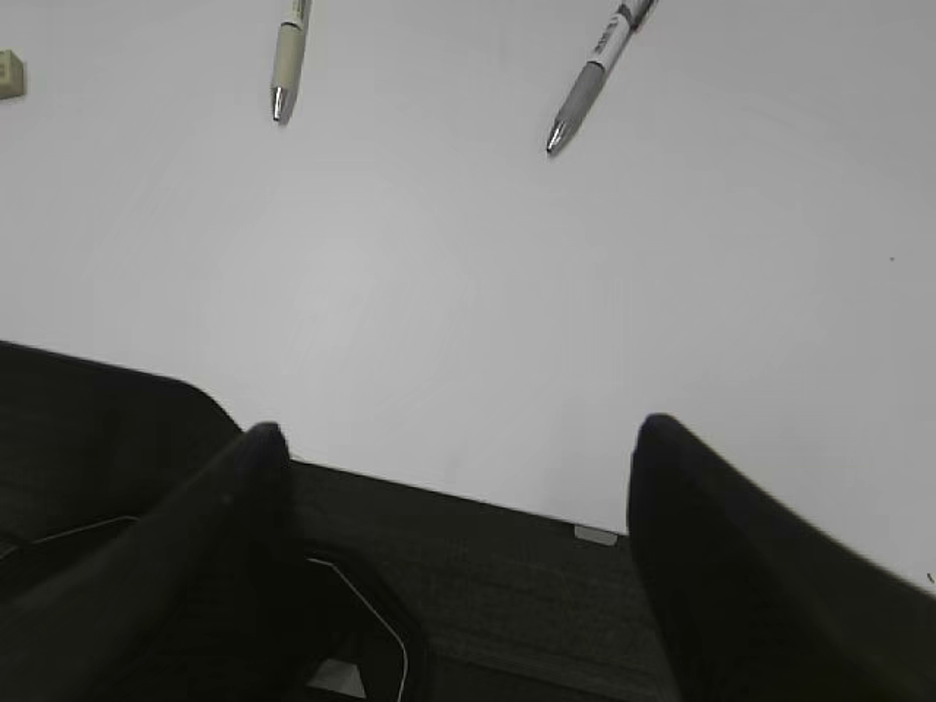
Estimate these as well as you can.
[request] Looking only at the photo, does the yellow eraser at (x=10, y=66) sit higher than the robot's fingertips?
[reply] yes
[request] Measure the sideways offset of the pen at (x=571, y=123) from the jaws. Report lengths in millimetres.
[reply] 60 right
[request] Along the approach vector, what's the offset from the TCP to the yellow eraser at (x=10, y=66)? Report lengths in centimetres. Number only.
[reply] 30
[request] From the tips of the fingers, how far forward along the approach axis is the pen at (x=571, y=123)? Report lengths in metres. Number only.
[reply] 0.27
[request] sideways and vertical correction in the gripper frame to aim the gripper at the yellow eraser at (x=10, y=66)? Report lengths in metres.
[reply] 0.22 left; 0.04 up
